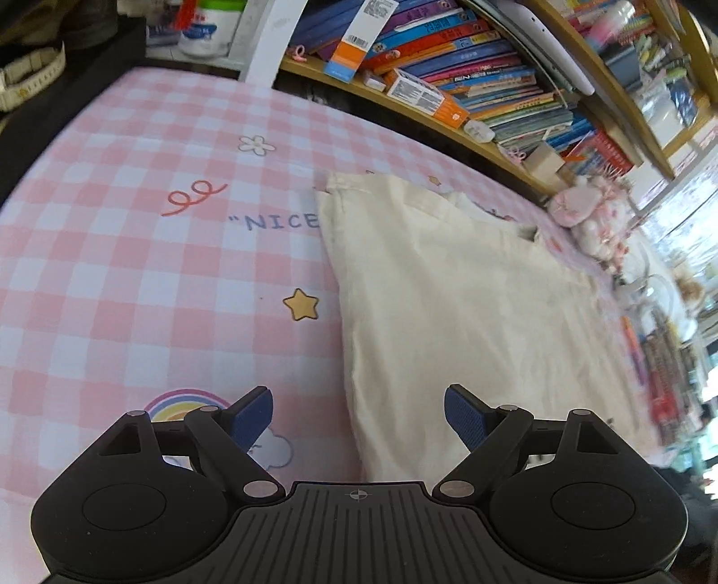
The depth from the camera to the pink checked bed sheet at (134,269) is 17.6 centimetres.
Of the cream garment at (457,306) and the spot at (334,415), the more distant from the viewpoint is the cream garment at (457,306).
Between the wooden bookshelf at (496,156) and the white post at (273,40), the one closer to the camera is the white post.
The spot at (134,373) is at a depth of 14.8 centimetres.
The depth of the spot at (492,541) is 4.3 centimetres.
